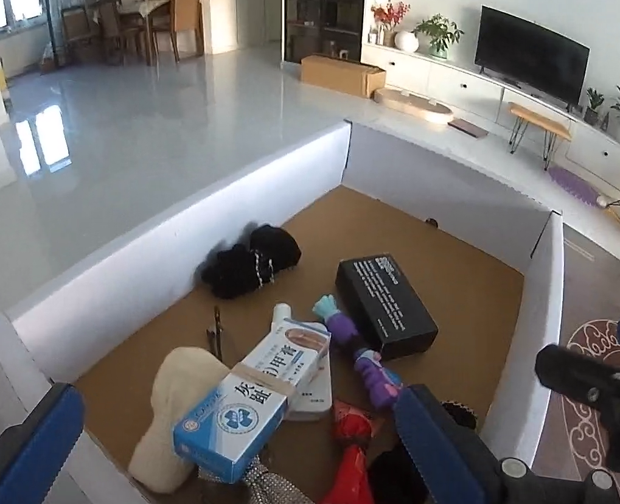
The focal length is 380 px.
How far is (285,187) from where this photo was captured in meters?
0.394

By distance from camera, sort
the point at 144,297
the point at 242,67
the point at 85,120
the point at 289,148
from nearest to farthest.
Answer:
the point at 144,297
the point at 289,148
the point at 85,120
the point at 242,67

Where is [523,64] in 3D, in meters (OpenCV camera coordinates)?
(1.714, -1.431, 2.289)

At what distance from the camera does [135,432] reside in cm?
21.9

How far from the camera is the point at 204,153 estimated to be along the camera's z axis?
1785 mm

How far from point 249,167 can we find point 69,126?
238.2 centimetres

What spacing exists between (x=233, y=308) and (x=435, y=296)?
0.678 ft

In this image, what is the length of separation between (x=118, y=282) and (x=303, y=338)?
5.41 inches

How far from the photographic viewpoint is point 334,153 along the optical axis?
1.546 ft

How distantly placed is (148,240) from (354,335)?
0.585ft

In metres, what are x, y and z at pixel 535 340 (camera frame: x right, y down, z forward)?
(0.183, 0.064, 0.253)

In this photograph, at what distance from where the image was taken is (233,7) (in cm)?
363.2

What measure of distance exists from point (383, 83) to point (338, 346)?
2.965m

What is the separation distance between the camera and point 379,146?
477 millimetres

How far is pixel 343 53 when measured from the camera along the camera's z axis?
120.37 inches

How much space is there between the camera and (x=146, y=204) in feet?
4.574

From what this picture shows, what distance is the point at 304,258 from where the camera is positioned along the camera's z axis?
1.287ft

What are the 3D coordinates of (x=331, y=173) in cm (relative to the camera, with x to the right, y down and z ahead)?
(3.0, -10.3, 48.5)

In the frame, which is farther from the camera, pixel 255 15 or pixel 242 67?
pixel 255 15

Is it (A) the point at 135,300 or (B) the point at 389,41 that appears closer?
(A) the point at 135,300

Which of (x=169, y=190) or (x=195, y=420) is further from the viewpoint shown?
(x=169, y=190)

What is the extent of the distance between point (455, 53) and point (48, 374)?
323.9 cm

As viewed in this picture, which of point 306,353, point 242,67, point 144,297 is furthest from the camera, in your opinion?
point 242,67
